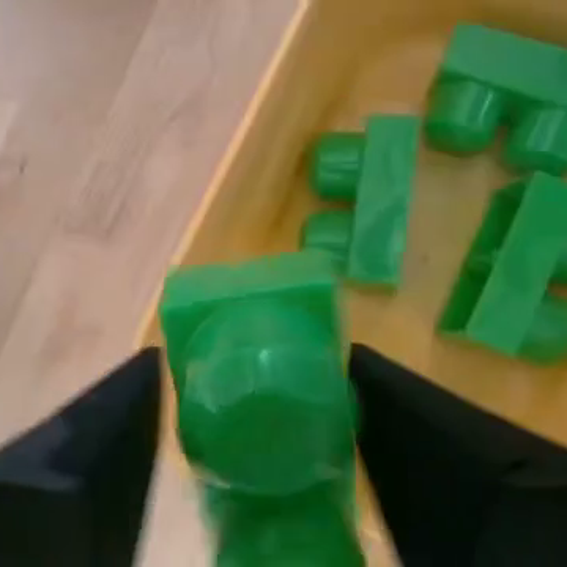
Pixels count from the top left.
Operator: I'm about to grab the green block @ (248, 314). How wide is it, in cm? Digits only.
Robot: 3
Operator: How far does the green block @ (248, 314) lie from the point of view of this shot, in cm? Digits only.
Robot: 9
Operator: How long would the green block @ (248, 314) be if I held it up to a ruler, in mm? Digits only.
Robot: 42
